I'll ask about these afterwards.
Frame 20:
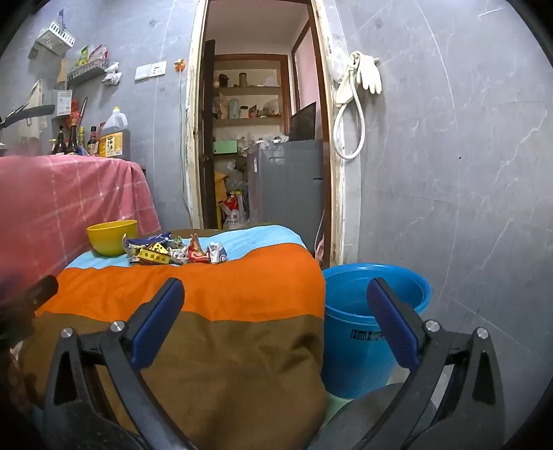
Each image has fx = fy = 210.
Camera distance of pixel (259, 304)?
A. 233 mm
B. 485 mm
A.
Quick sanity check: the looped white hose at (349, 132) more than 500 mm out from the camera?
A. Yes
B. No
A.
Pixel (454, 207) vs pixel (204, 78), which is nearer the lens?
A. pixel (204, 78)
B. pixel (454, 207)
B.
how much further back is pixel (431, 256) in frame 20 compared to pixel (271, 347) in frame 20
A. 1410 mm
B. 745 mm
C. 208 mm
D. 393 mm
D.
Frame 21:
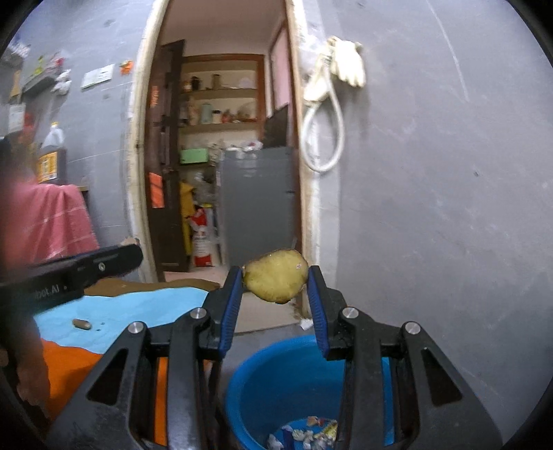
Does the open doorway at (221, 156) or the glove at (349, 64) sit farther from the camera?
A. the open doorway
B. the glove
A.
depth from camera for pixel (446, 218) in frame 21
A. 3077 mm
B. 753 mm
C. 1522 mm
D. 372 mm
D.
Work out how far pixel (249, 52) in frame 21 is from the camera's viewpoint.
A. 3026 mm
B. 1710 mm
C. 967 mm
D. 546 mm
B.
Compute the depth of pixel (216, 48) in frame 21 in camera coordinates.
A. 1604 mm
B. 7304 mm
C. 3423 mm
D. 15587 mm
A.
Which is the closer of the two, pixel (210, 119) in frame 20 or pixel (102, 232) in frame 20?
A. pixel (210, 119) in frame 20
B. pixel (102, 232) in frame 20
B.
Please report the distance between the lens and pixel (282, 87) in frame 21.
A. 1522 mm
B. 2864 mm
A.
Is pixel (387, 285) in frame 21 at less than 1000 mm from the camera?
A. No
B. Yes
B.
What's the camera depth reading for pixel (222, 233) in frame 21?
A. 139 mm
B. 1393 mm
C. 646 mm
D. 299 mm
B.
